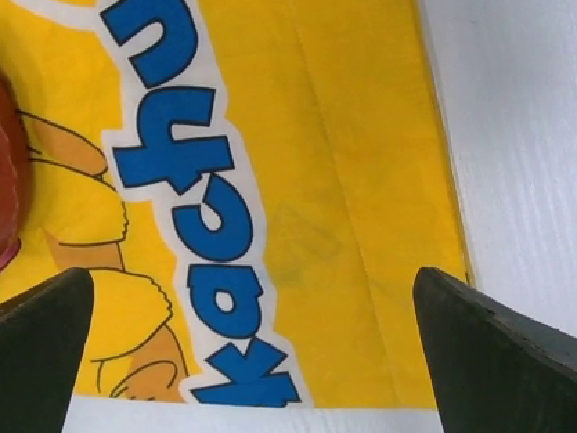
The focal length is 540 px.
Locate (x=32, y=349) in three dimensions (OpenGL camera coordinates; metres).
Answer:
(-0.052, -0.027, -0.108)

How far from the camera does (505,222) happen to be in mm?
217

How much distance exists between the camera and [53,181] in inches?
11.87

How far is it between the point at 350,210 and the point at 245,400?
0.138 metres

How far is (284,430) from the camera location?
309mm

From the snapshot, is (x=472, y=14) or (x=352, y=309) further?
(x=352, y=309)

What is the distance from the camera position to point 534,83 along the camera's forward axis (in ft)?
0.640

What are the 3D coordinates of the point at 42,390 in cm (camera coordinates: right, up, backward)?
(-5.2, -3.7, -11.3)

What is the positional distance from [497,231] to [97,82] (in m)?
0.197

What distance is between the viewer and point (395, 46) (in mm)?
207

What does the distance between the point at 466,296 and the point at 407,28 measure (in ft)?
0.397

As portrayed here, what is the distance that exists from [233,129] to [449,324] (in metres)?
0.151

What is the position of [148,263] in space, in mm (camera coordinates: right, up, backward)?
(-77, -26, -295)

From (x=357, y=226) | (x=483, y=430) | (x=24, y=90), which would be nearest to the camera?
(x=483, y=430)

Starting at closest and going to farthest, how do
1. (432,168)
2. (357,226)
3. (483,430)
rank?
(483,430), (432,168), (357,226)

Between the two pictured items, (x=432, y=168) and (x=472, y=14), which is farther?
(x=432, y=168)

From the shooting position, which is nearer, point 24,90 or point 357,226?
point 357,226

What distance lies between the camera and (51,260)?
1.069 feet

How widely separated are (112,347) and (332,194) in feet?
0.611

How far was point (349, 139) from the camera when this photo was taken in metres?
0.228

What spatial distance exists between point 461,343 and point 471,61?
120 millimetres

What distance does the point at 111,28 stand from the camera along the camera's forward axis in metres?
0.249

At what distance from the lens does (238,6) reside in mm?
223
